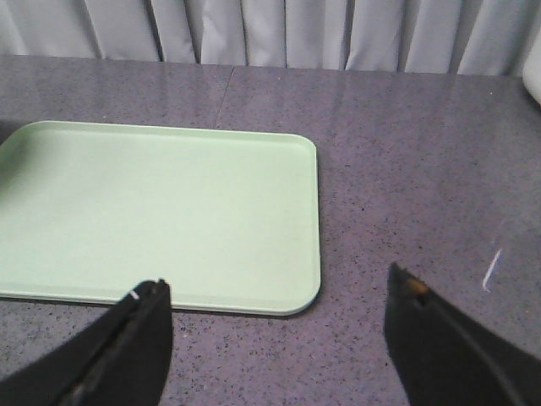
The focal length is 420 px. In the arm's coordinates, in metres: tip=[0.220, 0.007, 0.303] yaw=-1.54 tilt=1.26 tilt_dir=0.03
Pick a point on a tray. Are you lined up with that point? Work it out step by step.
Tray: at (112, 206)
Spot straight below the gripper: below the picture
Error right in the picture ≈ -0.168 m
Error up in the picture ≈ 0.257 m
Picture right, in the arm's axes = (cos(yaw), sin(yaw)) = (cos(-1.54), sin(-1.54)) = (0.031, -1.000)
Picture up, in the arm's axes = (-sin(yaw), cos(yaw)) = (1.000, 0.031)
Move = error right × picture right + error up × picture up = -0.168 × (0.031, -1.000) + 0.257 × (1.000, 0.031) = (0.252, 0.176) m
Goal = tip + move = (0.220, 0.007) + (0.252, 0.176) = (0.472, 0.183) m
Length of the move = √(0.252² + 0.176²) = 0.307 m
Lined up (within 0.02 m)? 0.307 ≥ 0.02, so no
